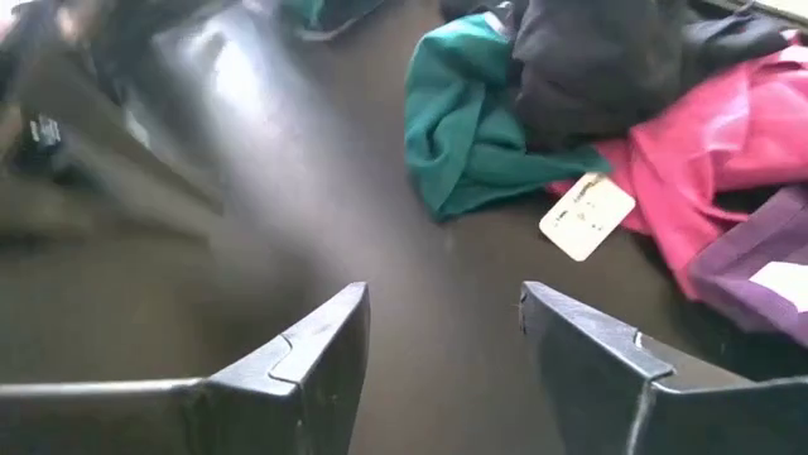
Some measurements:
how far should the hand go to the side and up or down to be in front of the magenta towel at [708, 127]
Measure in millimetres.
right 157 millimetres, up 29 millimetres
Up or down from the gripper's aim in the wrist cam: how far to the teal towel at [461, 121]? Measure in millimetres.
up 27 millimetres
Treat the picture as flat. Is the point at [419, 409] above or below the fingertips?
below
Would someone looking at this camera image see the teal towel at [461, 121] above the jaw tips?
yes
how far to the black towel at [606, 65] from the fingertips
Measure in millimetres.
189 millimetres
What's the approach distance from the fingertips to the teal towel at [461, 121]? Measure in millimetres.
178 millimetres
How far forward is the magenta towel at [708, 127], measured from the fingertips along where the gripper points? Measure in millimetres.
139 millimetres
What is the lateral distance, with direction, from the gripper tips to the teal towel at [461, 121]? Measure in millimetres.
right 21 millimetres
